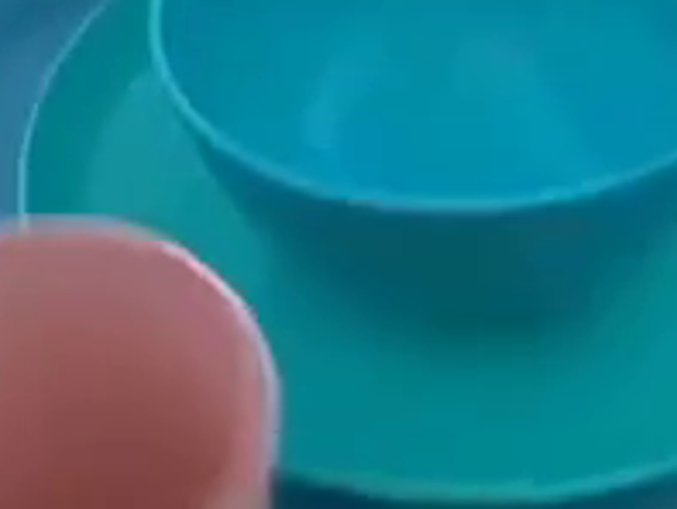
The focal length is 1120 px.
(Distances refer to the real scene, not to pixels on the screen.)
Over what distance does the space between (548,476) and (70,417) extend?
109 mm

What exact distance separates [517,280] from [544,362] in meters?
0.043

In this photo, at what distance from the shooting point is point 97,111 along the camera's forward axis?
0.342 meters

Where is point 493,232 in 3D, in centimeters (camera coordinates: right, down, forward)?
(2.9, -0.4, 21.9)

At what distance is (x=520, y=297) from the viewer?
0.254m

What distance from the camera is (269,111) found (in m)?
0.298

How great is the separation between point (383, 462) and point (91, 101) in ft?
0.506

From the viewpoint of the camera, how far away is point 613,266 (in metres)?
0.249

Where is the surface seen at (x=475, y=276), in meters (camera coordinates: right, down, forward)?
(0.029, 0.005, 0.241)

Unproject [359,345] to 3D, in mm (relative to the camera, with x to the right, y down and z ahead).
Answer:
(5, 24, 284)

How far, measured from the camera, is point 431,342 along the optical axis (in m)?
0.278

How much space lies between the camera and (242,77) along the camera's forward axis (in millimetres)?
291

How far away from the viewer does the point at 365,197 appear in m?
0.216

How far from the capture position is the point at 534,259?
0.232m

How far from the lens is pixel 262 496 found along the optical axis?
0.160 metres
